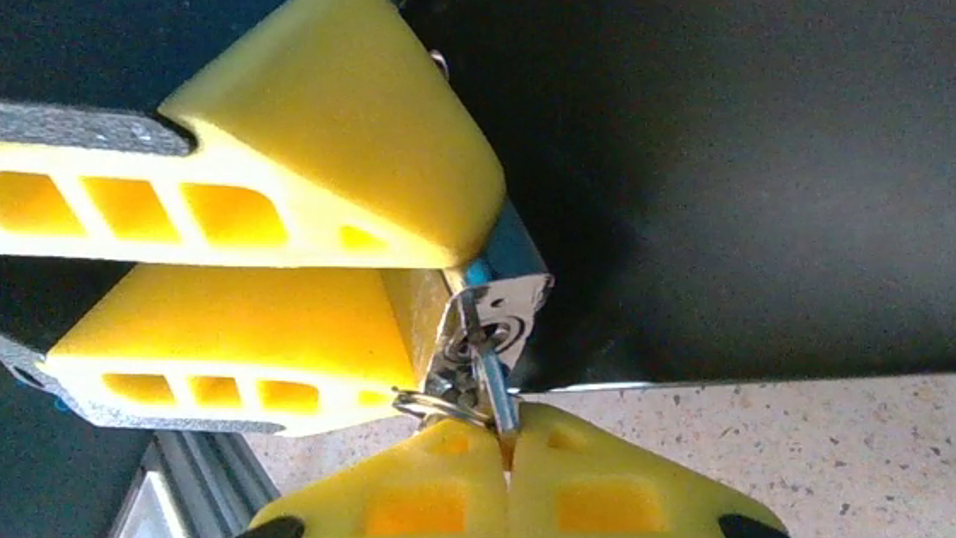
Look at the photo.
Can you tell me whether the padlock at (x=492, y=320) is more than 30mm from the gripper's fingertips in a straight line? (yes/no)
No

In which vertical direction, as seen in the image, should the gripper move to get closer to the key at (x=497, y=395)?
up

